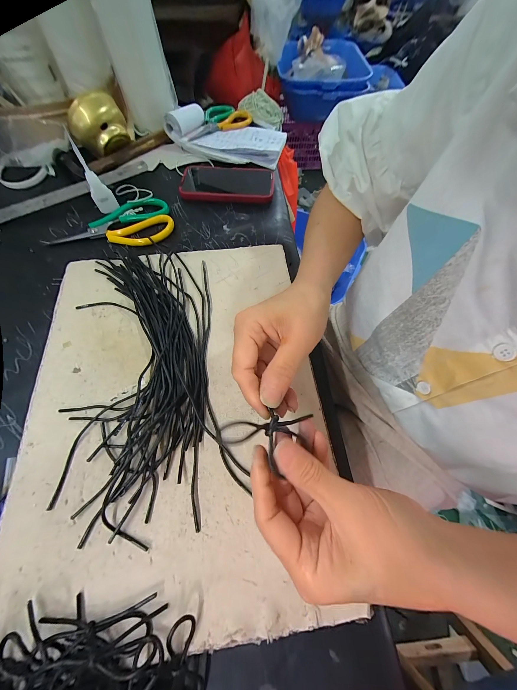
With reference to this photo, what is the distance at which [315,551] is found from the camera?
0.129 m

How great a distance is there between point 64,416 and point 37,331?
0.483 feet

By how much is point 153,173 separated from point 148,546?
56.4cm

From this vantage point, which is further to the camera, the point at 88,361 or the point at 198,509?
the point at 88,361

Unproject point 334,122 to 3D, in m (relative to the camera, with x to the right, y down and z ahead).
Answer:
(0.087, -0.255, 0.264)

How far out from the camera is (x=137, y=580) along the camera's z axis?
7.19 inches

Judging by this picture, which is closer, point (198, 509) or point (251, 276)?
point (198, 509)

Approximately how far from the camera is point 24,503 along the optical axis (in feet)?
0.660

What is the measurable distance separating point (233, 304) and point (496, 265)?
0.786 feet

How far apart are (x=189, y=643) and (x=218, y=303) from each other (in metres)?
0.298

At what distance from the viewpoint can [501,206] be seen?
6.10 inches

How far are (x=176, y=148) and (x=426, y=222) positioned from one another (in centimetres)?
50.6

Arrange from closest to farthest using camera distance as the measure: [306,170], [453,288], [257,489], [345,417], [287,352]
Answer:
[257,489] < [287,352] < [453,288] < [345,417] < [306,170]

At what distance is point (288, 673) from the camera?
0.588 ft

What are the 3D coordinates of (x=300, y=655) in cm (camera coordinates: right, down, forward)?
(3.4, 24.8, 18.5)

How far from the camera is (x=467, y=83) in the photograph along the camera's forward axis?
0.161 meters

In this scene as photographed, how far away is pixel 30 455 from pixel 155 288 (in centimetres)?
20.8

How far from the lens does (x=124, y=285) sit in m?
0.301

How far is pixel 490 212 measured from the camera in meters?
0.160

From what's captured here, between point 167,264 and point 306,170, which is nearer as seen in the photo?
point 167,264

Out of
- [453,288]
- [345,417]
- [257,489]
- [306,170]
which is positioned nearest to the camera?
[257,489]

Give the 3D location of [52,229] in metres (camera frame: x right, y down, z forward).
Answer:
(-0.338, -0.189, 0.380)

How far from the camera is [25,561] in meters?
0.186
